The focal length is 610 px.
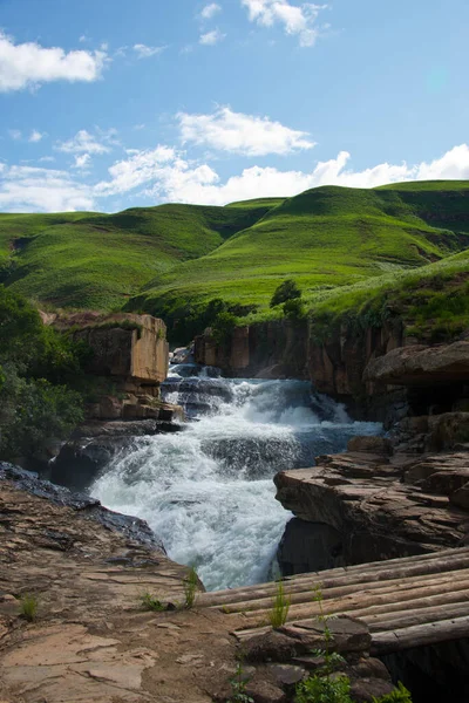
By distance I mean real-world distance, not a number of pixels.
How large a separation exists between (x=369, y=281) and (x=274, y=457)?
2299cm

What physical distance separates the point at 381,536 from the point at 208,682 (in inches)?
194

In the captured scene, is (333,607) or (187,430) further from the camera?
(187,430)

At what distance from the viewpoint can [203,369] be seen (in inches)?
1411

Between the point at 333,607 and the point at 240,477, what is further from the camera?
the point at 240,477

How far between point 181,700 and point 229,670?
0.51 m

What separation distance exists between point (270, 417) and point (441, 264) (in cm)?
1623

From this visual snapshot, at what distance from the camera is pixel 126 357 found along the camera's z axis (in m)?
23.9

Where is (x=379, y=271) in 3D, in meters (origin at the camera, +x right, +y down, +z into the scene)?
(15.25, -8.46, 64.06)

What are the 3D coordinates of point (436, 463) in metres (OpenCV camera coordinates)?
(3.33, 1.85, 10.02)

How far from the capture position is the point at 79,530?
9922mm

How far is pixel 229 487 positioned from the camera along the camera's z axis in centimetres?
1655

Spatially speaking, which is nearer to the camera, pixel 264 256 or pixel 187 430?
pixel 187 430

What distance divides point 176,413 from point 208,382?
519 centimetres

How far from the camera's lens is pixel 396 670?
736 cm

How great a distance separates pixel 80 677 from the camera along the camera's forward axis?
436 cm

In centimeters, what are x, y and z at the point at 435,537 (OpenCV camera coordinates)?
(264, 244, 798)

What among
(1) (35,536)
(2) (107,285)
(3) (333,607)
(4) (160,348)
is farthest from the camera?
(2) (107,285)

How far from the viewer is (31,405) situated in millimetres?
20094

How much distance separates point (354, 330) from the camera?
26281mm

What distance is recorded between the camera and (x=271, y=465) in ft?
62.5

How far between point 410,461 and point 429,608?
634 cm

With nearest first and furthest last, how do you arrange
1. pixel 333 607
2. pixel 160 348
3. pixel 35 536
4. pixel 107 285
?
pixel 333 607 < pixel 35 536 < pixel 160 348 < pixel 107 285
